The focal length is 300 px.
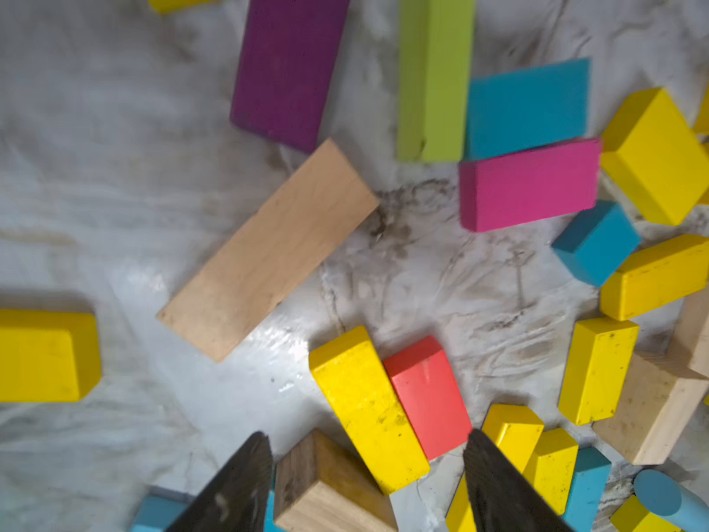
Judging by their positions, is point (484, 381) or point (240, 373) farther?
point (484, 381)

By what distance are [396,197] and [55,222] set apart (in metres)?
0.128

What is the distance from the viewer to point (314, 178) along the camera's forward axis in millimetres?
110

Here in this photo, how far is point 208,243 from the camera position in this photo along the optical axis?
12.4cm

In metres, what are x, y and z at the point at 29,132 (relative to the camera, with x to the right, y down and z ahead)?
(-0.107, -0.041, 0.105)

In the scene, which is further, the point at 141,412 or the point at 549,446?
the point at 549,446

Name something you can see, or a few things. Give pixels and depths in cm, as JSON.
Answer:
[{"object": "red block", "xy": [426, 397], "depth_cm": 14.6}]

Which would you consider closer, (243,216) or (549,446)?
(243,216)

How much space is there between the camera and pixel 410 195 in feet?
0.435

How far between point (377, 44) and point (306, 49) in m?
0.032

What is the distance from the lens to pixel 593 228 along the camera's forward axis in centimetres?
13.8

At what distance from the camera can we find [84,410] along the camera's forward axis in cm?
13.3

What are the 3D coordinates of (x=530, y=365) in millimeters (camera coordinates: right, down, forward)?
(106, 56, 173)

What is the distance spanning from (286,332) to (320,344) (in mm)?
17

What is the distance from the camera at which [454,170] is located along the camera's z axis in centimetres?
13.3

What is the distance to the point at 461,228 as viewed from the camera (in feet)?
0.463

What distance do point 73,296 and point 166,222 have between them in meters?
0.045

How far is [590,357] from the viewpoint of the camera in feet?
0.525
